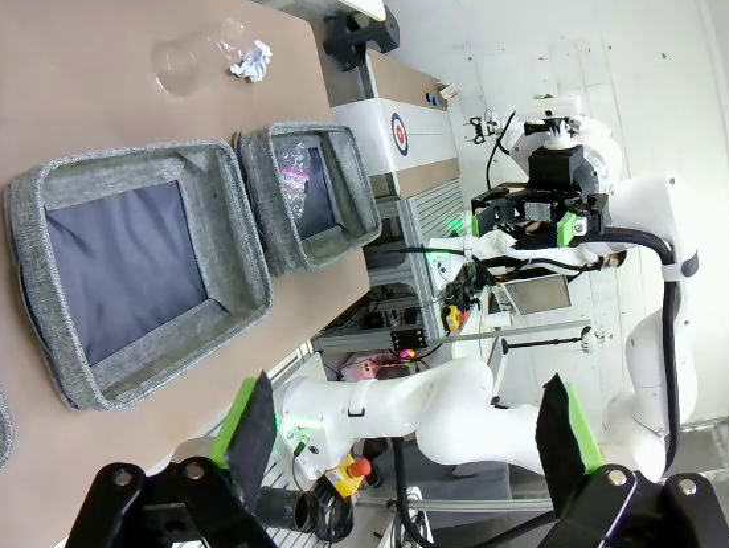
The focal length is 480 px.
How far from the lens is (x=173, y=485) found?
0.093m

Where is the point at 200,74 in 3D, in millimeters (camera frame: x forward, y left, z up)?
(611, 233, 278)

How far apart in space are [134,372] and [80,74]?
0.329 metres

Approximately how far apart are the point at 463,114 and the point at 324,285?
203.1 centimetres

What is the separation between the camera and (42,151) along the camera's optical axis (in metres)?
0.393

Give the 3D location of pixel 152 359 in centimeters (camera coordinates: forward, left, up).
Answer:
(49.1, 23.4, -9.4)

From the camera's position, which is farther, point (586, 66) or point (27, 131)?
point (586, 66)

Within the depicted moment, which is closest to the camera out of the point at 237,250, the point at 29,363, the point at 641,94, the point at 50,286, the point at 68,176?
the point at 50,286

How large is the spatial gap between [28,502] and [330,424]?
0.607 m

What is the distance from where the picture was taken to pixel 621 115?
2.267 m

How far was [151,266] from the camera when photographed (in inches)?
20.25

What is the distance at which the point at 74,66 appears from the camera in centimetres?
42.6

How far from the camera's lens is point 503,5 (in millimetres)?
2292

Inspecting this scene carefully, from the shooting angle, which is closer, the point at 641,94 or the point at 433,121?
the point at 433,121

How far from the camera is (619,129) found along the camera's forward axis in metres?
2.292

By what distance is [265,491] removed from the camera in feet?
2.687

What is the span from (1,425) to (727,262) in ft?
10.218

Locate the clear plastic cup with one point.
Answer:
(189, 58)
